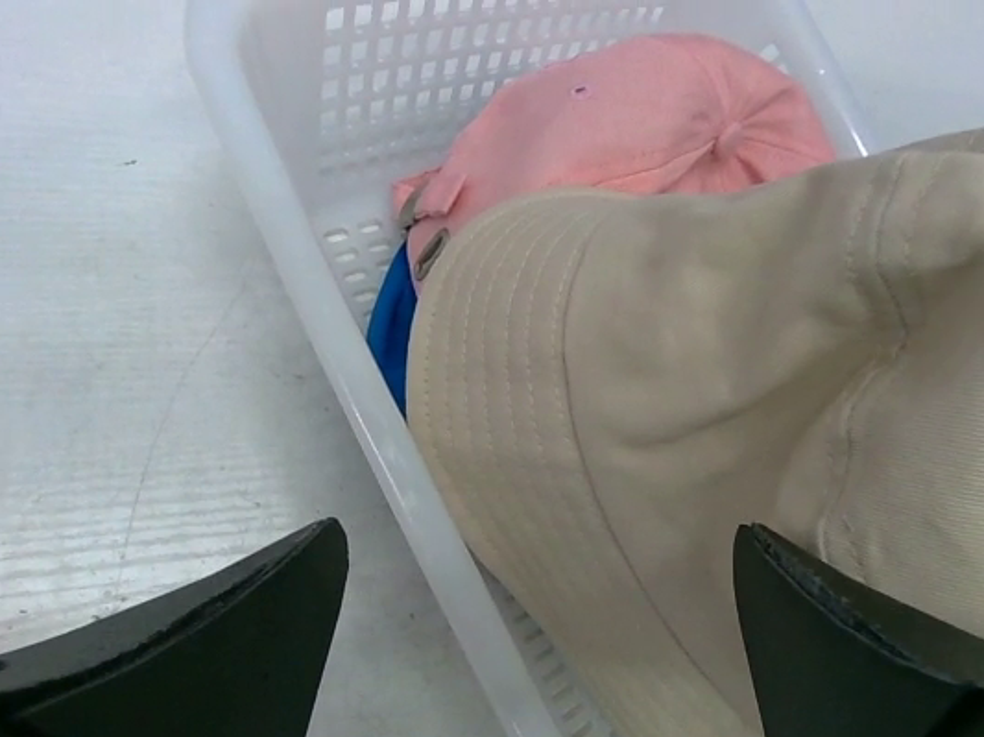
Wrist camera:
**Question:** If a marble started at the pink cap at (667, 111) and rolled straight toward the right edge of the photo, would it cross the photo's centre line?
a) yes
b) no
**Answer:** b)

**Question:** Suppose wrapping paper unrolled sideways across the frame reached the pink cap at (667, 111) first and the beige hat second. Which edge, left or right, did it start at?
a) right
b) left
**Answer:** b)

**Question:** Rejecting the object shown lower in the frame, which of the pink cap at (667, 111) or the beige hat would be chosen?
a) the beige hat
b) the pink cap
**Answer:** b)

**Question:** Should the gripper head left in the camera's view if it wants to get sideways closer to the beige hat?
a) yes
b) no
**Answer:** b)

